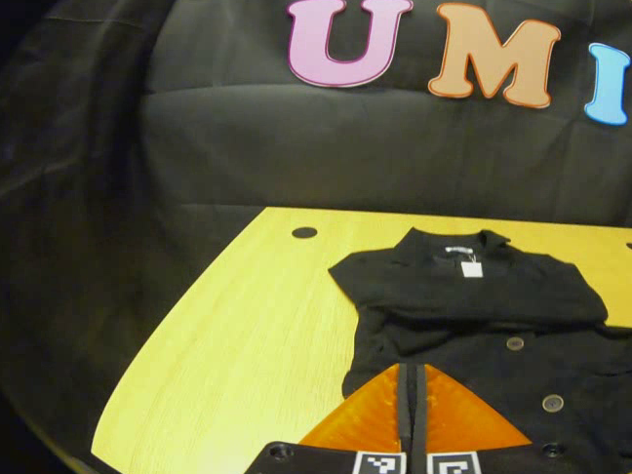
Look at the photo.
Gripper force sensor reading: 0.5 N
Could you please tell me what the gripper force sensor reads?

0.5 N

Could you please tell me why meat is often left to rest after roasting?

Resting lets the juices settle back through the meat, so less is lost when it is carved.

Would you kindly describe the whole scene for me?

A black garment with a collar, buttons and a white tag lies partly folded on a yellow wooden table. Behind the table hangs a dark cloth with colourful letters on it. The orange and black fingers of a gripper show at the bottom of the view.

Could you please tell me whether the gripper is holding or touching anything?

The gripper doesn't appear to be holding anything; its orange fingers are in front of the dark garment, and I can't tell whether they are touching it.

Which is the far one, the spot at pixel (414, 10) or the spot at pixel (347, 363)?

The spot at pixel (414, 10)

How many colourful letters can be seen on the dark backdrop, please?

Three letters

